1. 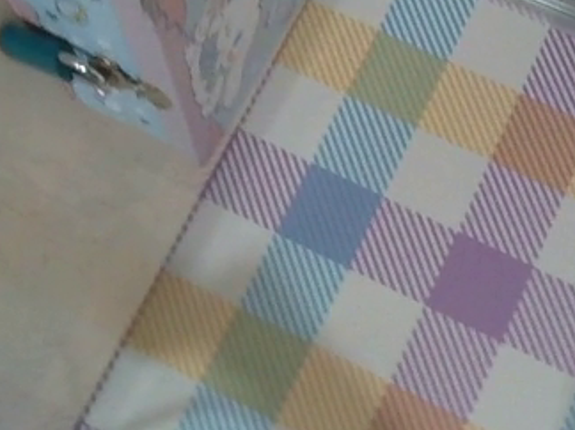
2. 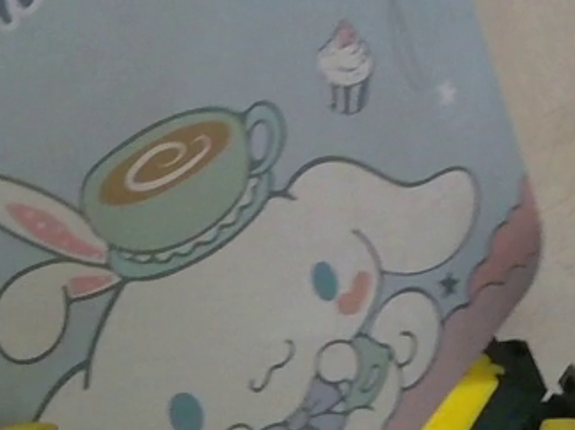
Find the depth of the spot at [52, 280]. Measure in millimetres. It's about 96 millimeters away.
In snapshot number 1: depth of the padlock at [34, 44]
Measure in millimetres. 270 millimeters from the camera.
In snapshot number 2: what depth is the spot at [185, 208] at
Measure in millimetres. The camera is 108 millimeters from the spot at [185, 208].
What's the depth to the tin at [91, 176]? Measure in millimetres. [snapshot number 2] About 98 millimeters.
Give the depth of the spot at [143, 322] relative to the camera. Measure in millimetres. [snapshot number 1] The camera is 746 millimeters from the spot at [143, 322].
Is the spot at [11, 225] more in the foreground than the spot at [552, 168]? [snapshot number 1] yes
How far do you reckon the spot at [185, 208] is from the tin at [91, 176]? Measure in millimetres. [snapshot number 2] It's about 16 millimeters.
